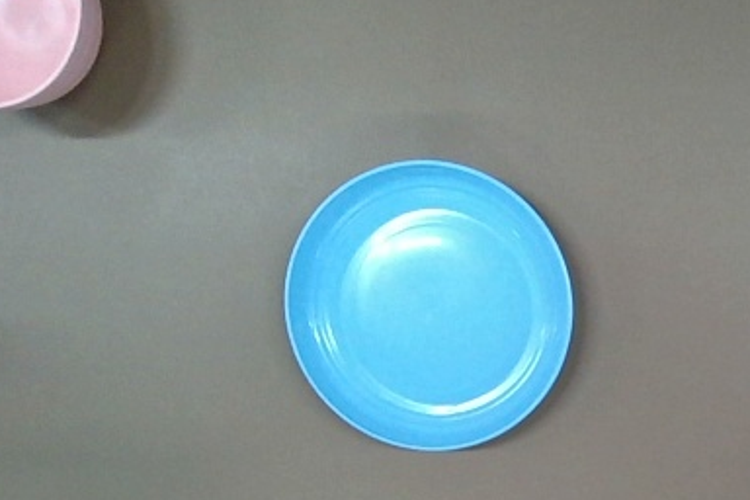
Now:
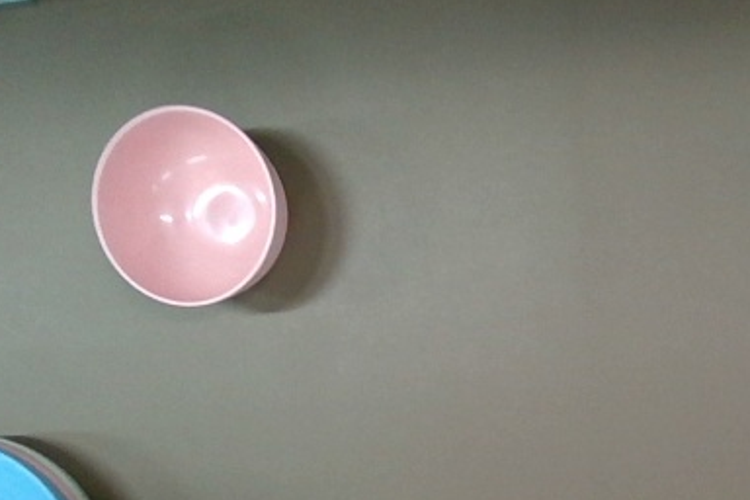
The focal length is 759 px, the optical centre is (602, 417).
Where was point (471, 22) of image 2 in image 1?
out of view
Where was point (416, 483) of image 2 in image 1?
[237, 340]
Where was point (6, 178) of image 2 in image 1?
out of view
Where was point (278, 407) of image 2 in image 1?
[86, 243]
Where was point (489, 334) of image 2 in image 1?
[325, 186]
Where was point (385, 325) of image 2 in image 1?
[212, 164]
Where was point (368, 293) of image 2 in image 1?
[195, 127]
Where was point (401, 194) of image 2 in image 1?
[238, 19]
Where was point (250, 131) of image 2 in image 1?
out of view
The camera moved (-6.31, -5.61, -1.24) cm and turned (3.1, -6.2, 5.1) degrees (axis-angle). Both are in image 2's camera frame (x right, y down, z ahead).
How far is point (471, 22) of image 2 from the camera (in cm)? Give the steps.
Match in image 1: out of view, so can't triangulate
Depth ≈ 54.2 cm
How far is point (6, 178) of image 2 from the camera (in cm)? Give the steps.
Match in image 1: out of view, so can't triangulate
Depth ≈ 59.3 cm
